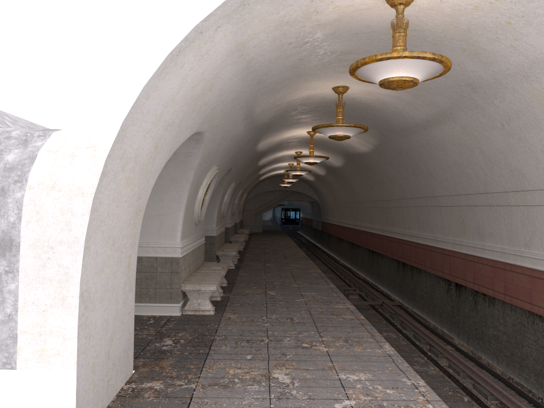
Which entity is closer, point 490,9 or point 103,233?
point 103,233

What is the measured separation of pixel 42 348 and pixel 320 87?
590 centimetres

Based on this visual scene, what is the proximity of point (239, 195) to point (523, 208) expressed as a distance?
1471 centimetres

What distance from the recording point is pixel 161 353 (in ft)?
19.2

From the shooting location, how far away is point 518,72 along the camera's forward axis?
563 centimetres

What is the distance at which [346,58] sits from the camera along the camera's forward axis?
22.2ft

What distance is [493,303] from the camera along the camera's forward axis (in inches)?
344

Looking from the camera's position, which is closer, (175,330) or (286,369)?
(286,369)

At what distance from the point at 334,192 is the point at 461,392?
57.4 feet

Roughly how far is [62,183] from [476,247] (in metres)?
7.53

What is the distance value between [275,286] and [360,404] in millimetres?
6585

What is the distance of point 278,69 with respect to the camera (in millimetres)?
6411

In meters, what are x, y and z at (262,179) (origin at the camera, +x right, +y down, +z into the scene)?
(-0.58, -1.54, 29.45)

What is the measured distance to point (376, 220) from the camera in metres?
17.3

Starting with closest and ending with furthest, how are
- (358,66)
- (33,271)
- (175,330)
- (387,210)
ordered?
(358,66) → (33,271) → (175,330) → (387,210)

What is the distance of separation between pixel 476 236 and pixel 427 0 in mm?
5695

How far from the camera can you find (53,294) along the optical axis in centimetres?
517

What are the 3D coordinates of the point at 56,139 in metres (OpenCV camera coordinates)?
(-2.65, -0.79, 5.78)

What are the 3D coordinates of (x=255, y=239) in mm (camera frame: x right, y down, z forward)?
(-936, 2040, 27205)

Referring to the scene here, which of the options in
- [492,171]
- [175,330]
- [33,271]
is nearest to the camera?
[33,271]

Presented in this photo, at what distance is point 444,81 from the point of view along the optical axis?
22.7ft

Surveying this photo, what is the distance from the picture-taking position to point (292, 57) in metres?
6.14
